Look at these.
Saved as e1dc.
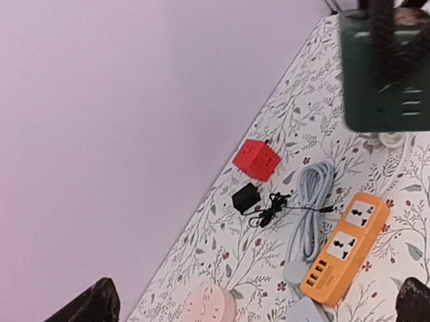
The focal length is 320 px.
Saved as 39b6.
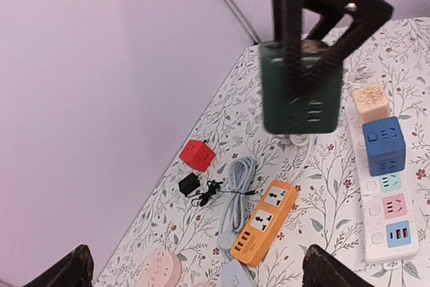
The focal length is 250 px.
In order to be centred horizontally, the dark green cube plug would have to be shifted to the left.
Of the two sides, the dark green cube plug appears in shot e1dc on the right.
